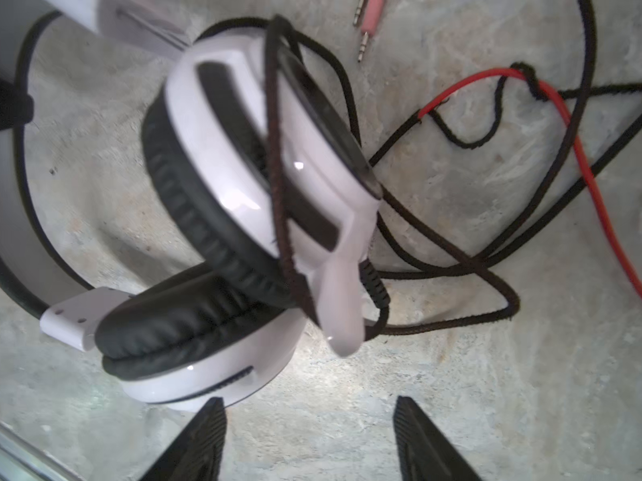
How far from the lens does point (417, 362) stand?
0.577 feet

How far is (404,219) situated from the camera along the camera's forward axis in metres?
0.174

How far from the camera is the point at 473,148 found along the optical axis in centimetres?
16.6

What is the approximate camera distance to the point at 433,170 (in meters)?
0.170

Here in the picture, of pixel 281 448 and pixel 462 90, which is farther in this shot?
pixel 281 448

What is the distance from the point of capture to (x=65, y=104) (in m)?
0.203

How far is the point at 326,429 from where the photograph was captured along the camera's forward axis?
0.186 m

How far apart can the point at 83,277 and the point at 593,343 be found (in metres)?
0.356

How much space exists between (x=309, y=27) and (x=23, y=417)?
1.276ft

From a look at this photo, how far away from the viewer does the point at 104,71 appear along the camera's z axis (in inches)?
7.78

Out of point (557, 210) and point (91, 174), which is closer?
point (557, 210)

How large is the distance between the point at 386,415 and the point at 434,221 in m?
0.125

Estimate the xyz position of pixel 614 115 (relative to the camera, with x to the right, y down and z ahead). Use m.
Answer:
(0.155, -0.061, 0.157)

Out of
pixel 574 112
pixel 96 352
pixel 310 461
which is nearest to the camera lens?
pixel 574 112

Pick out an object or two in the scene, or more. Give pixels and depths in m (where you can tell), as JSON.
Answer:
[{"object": "black braided cable", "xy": [457, 267]}, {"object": "white-and-black headphones", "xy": [228, 187]}, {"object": "bare red wire", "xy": [586, 166]}, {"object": "jack plugs", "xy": [371, 18], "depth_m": 0.167}]

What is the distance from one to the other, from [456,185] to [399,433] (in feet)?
0.442

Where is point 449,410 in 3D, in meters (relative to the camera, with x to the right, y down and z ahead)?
(0.083, 0.104, 0.174)

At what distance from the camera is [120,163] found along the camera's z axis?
19.9 cm
